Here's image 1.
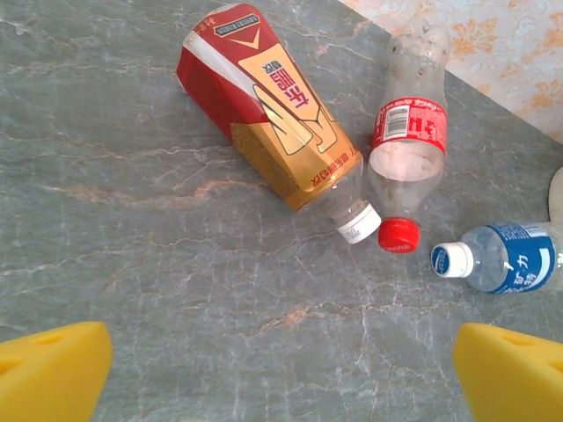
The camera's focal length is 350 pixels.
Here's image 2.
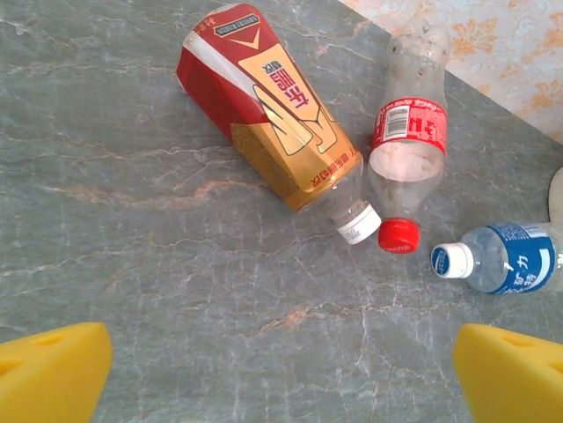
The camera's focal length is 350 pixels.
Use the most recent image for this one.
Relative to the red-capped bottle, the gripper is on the left.
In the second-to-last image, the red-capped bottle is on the right.
